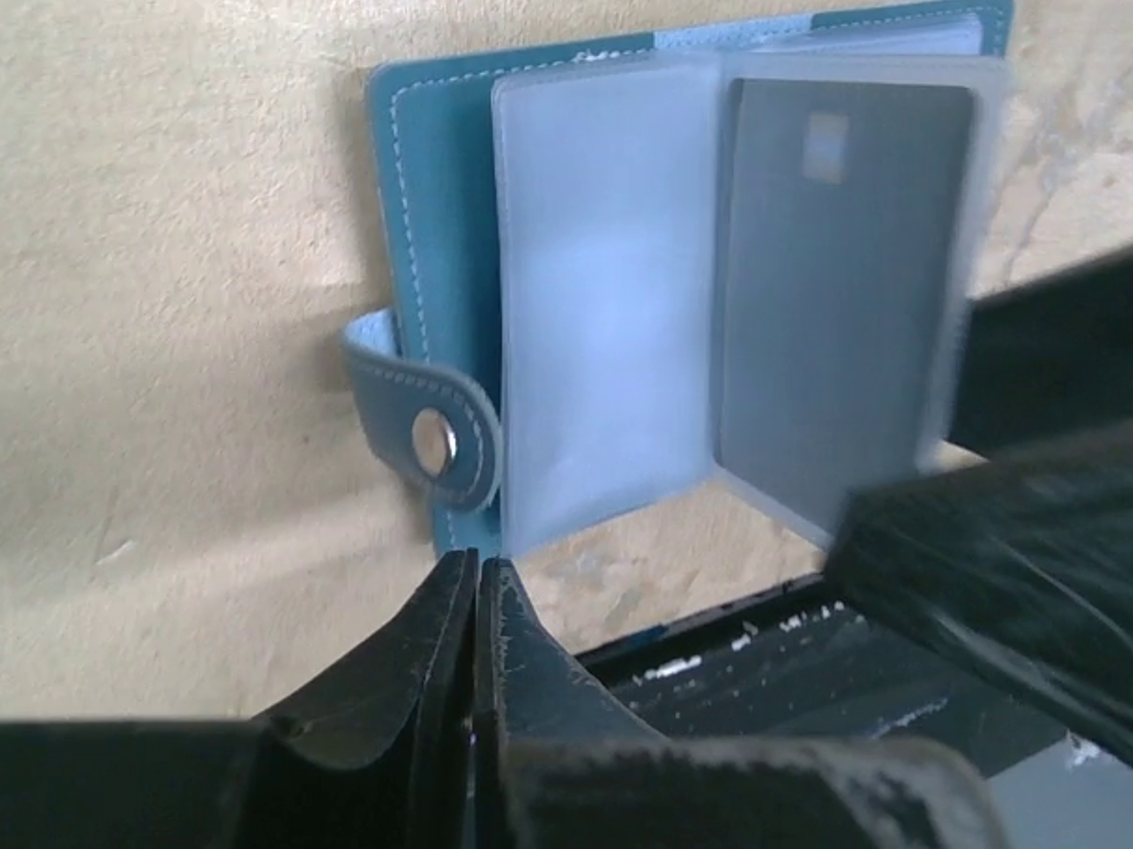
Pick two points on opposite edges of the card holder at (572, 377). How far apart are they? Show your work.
True size ~ 9.7 cm
Edges: (396, 290), (968, 266)
Apparent size = sqrt((968 - 396)**2 + (290 - 266)**2) = 573 px
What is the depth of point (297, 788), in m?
0.041
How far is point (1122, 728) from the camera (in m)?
0.080
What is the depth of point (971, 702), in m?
0.308
